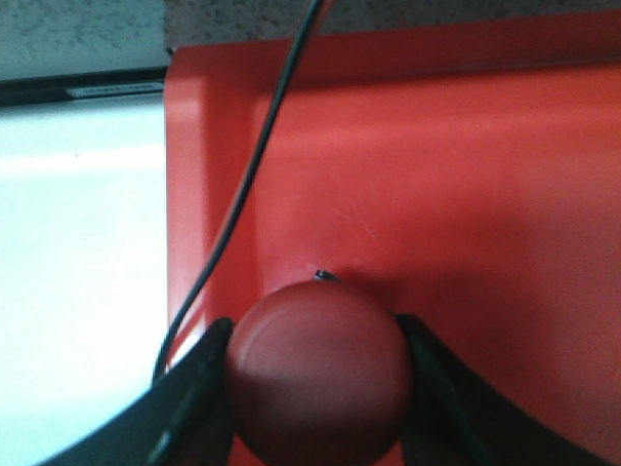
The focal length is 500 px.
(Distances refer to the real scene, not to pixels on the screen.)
**Question:** What is the Euclidean distance between point (292, 43) and point (138, 461)?
**Answer:** 11.4 centimetres

**Question:** Estimate the distance that separates point (547, 42) and point (30, 318).
**Answer:** 20.9 centimetres

**Question:** Which sits further from the lens, point (84, 404) or point (138, 461)?
**Answer:** point (84, 404)

